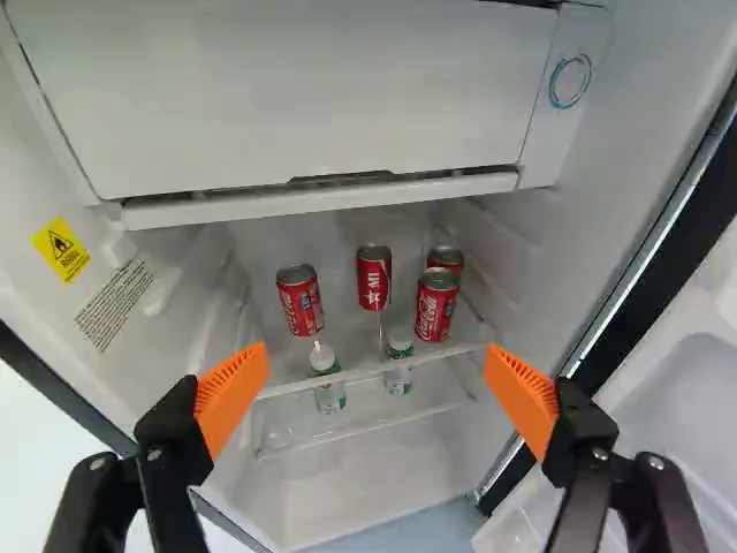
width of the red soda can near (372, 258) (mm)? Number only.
53
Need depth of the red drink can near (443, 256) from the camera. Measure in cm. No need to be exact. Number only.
42
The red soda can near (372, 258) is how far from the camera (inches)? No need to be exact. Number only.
17
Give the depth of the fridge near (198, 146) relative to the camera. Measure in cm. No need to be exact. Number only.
18
